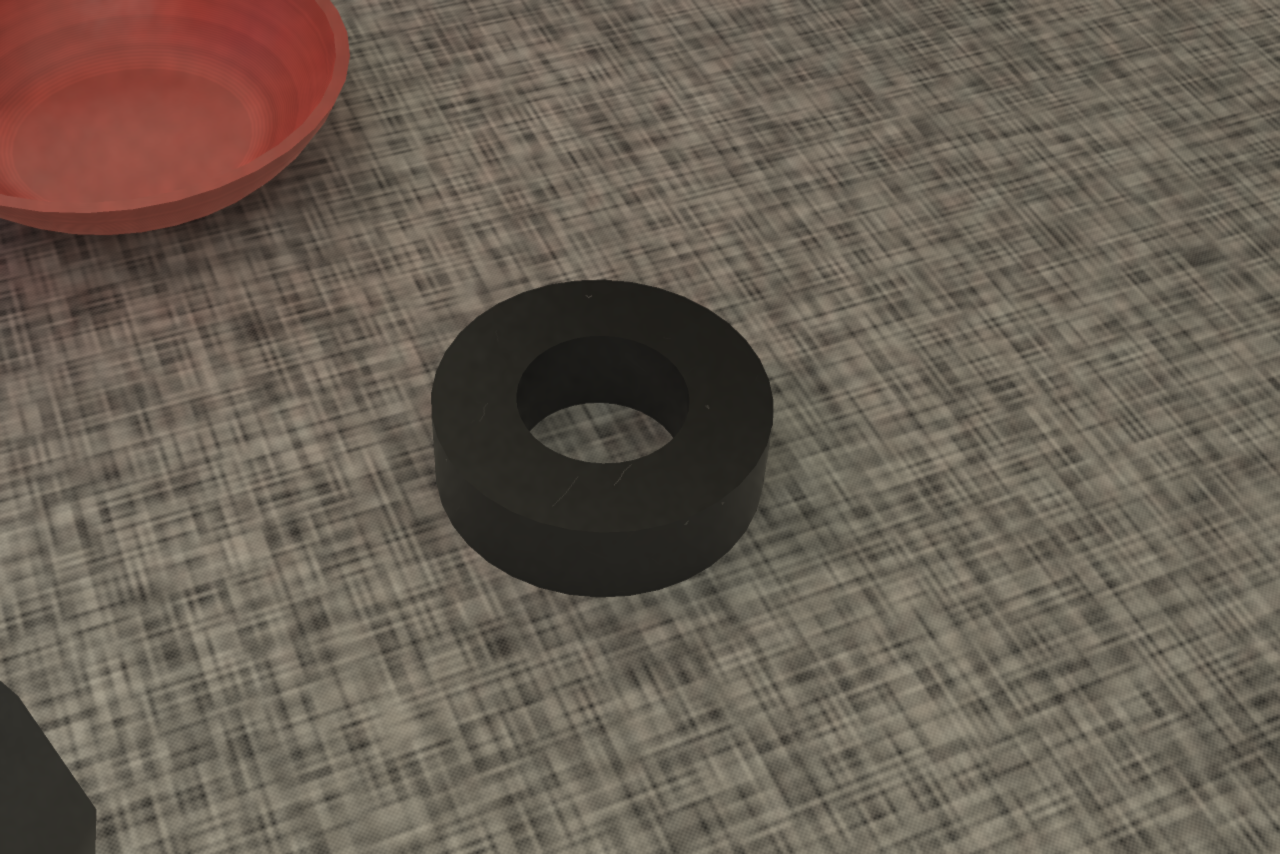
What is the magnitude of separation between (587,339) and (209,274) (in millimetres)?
89

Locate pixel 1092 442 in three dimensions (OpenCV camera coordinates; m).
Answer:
(0.090, 0.003, 0.329)

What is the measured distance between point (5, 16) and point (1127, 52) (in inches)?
10.69

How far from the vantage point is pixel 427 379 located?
332mm

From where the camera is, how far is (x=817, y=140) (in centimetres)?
38.9

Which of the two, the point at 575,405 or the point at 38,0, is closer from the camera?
the point at 575,405

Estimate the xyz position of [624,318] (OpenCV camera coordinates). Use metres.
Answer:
(-0.003, -0.021, 0.319)

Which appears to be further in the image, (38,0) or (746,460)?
(38,0)

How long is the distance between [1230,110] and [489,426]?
0.216 meters

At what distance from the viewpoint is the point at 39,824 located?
0.147 metres

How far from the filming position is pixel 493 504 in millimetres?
289

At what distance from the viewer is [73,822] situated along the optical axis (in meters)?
0.151

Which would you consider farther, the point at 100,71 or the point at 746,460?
the point at 100,71

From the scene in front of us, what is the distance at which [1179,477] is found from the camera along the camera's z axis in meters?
0.324

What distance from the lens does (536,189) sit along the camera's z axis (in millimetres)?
373

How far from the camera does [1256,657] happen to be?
11.68 inches

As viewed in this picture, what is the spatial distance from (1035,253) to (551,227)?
4.22 inches
